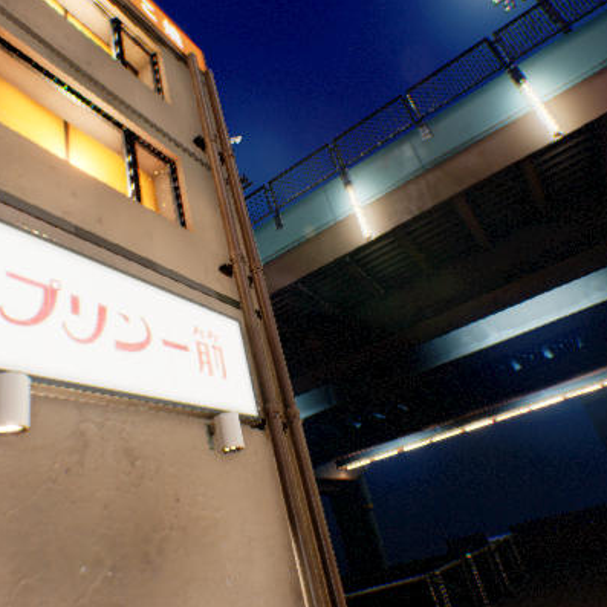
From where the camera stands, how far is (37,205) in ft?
16.2

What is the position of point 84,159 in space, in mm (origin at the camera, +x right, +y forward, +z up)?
(-3222, 6910, 2110)

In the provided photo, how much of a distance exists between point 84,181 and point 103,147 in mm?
1971

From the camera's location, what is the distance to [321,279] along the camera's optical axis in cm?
1581

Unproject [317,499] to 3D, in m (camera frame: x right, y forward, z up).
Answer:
(0.15, 6.51, -2.58)

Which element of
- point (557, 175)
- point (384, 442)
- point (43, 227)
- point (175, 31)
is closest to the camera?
point (43, 227)

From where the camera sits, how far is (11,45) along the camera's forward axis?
19.3ft

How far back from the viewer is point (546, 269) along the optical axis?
15.0 metres

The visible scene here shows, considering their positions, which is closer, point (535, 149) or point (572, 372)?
point (535, 149)

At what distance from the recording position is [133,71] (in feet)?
31.1

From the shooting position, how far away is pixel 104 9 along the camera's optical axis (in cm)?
854

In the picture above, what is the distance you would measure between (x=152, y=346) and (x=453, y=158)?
10775mm

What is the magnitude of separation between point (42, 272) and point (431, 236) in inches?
486

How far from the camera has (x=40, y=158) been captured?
17.4 feet

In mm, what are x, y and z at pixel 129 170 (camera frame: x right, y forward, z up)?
(-2598, 7031, 1972)

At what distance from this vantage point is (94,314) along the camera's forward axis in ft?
15.3

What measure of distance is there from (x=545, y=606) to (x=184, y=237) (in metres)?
10.4

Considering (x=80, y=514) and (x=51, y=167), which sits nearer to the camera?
(x=80, y=514)

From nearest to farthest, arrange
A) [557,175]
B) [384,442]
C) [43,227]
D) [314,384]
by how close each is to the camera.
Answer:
1. [43,227]
2. [557,175]
3. [314,384]
4. [384,442]

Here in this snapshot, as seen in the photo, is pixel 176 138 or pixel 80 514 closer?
pixel 80 514

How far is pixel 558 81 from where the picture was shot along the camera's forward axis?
12474 millimetres

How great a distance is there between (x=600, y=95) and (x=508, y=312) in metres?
9.84

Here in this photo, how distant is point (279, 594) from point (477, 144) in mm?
11601
